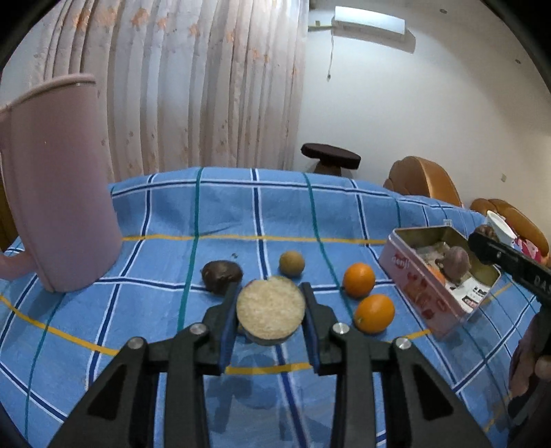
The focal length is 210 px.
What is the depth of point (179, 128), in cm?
91.3
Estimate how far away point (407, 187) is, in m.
1.345
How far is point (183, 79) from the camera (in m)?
0.769
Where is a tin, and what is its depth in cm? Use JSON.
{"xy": [423, 296], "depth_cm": 18.1}
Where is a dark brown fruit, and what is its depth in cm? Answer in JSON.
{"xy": [222, 275], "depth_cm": 18.0}
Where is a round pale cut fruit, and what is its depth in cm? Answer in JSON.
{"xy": [270, 307], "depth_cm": 9.6}
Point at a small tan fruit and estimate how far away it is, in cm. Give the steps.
Location: (292, 263)
Edges: (279, 265), (305, 265)
Size in pixels = 305 - 279 = 26 px
Physical size ≈ 2.7 cm
Distance = focal length * physical size / size in pixels = 210 * 2.7 / 26 = 21.8 cm
